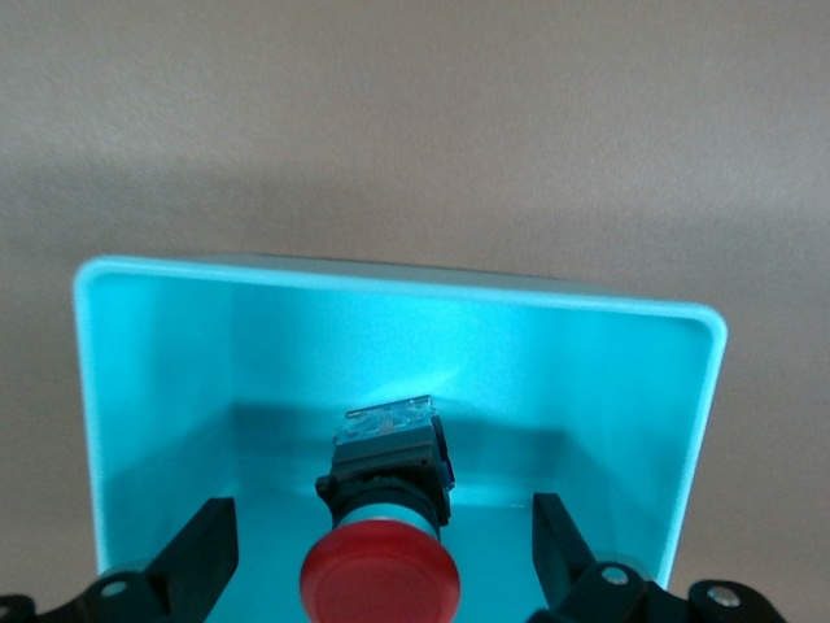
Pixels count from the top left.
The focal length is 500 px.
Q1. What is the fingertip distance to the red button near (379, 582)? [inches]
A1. 1.7 inches.

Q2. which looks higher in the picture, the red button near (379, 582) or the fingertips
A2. The fingertips.

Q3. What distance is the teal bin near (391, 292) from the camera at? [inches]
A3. 5.0 inches.

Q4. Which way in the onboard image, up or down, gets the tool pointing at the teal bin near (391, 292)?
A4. Up.

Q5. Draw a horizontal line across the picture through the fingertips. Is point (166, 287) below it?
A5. No.

